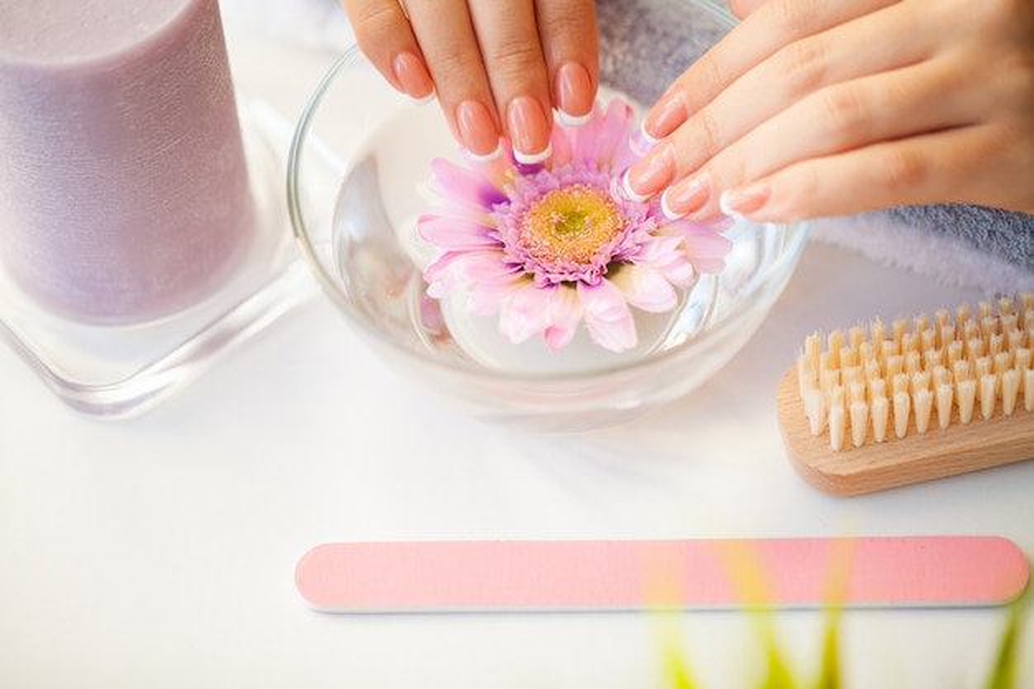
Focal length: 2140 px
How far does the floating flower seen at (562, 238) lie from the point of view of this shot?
55.3 cm.
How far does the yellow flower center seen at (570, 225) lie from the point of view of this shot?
55.7 cm.
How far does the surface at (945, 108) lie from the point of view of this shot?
51.1 cm.
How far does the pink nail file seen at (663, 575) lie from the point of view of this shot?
52.2 cm.
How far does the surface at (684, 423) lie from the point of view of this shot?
55.4 cm.
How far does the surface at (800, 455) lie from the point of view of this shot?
53.2 cm.
